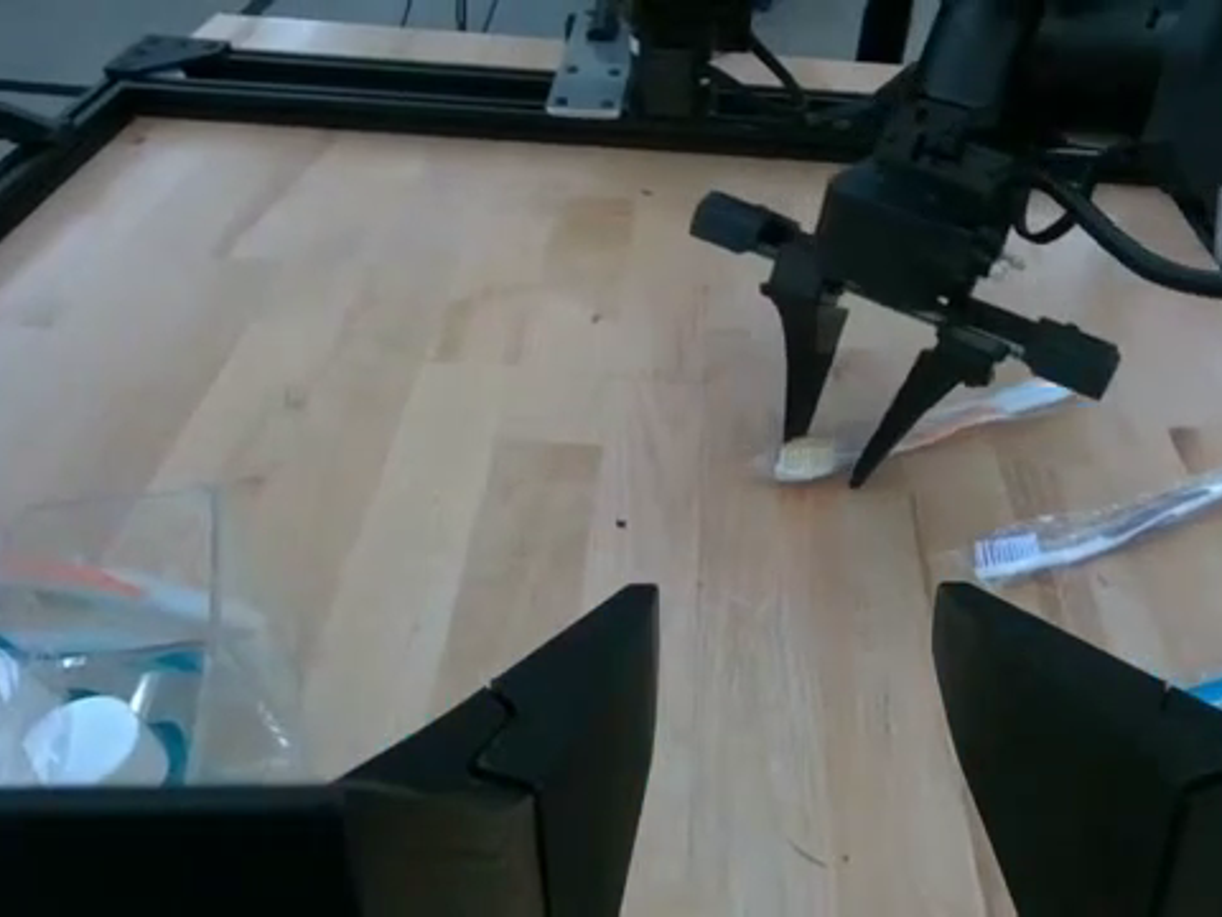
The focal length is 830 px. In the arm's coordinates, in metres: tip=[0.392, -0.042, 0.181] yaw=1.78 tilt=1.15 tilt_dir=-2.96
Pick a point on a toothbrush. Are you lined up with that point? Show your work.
Toothbrush: at (1057, 543)
Where the gripper would land, going straight down: below the image
Error right in the image: about 0.147 m
Error up in the image: about 0.163 m
Image right, in the arm's axes = (cos(yaw), sin(yaw)) = (cos(1.78), sin(1.78)) = (-0.208, 0.978)
Image up, in the arm's axes = (-sin(yaw), cos(yaw)) = (-0.978, -0.208)
Move = error right * image right + error up * image up = 0.147 * (-0.208, 0.978) + 0.163 * (-0.978, -0.208) = (-0.190, 0.110) m
Goal = tip + move = (0.392, -0.042) + (-0.190, 0.110) = (0.202, 0.068) m
Distance to move = sqrt((-0.190)^2 + 0.110^2) = 0.220 m
Lined up (within 0.02 m)? 0.220 >= 0.02, so no
